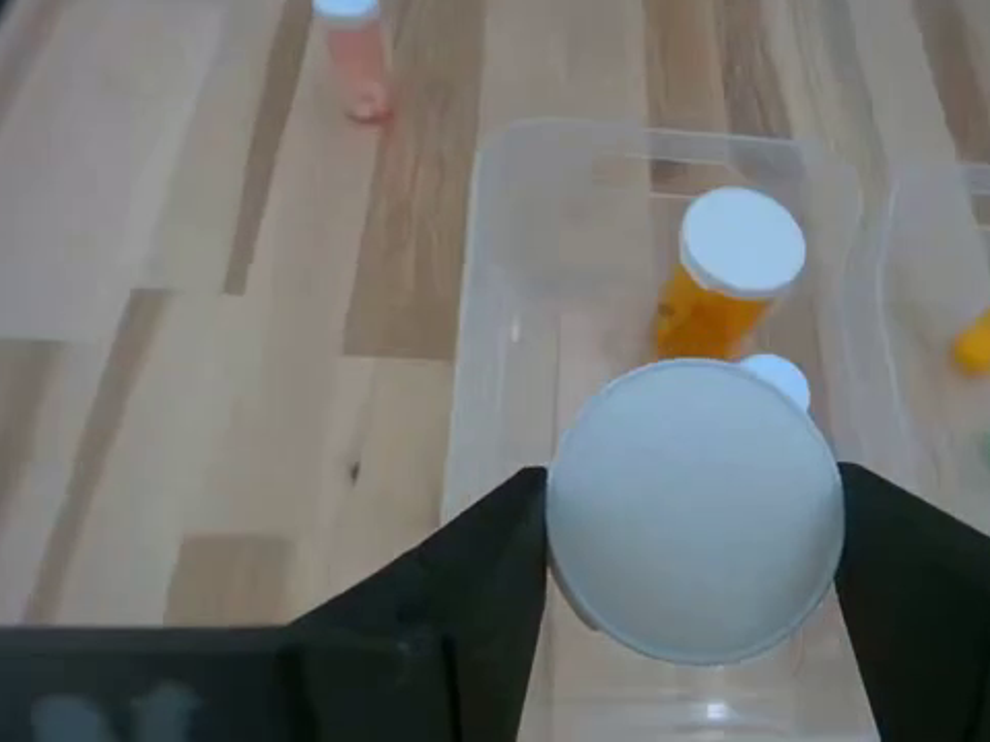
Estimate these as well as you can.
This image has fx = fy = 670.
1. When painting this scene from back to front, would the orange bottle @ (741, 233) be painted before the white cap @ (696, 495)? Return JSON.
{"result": "yes"}
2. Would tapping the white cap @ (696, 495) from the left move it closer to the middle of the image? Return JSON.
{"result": "no"}
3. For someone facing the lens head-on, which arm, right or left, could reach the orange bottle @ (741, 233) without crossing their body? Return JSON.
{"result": "left"}
